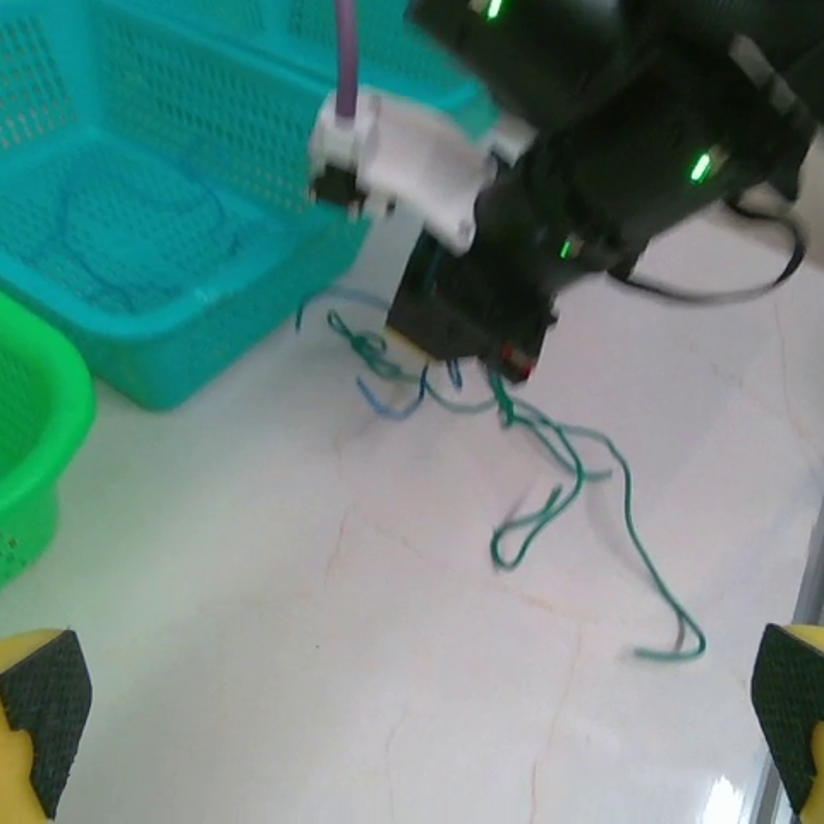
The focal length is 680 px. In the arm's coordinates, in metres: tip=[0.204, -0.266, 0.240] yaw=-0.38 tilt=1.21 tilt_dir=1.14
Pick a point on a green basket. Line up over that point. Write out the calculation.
Green basket: at (6, 390)
Spot straight below the gripper: below the picture
Offset right in the picture ≈ -0.179 m
Offset up in the picture ≈ 0.187 m
Picture right, in the arm's axes = (cos(yaw), sin(yaw)) = (cos(-0.38), sin(-0.38)) = (0.929, -0.371)
Picture up, in the arm's axes = (-sin(yaw), cos(yaw)) = (0.371, 0.929)
Move = offset right * picture right + offset up * picture up = -0.179 * (0.929, -0.371) + 0.187 * (0.371, 0.929) = (-0.097, 0.240) m
Goal = tip + move = (0.204, -0.266) + (-0.097, 0.240) = (0.107, -0.026) m
Distance to move = sqrt((-0.097)^2 + 0.240^2) = 0.259 m
Already lined up (within 0.02 m)? 0.259 >= 0.02, so no
